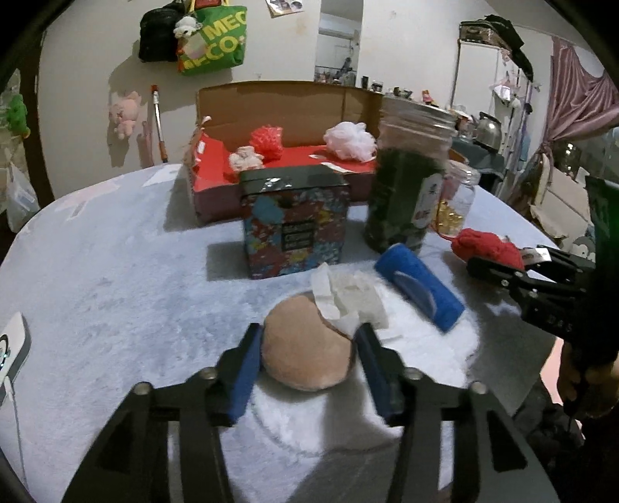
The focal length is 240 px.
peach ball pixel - (307, 350)
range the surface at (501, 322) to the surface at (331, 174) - 17.6 cm
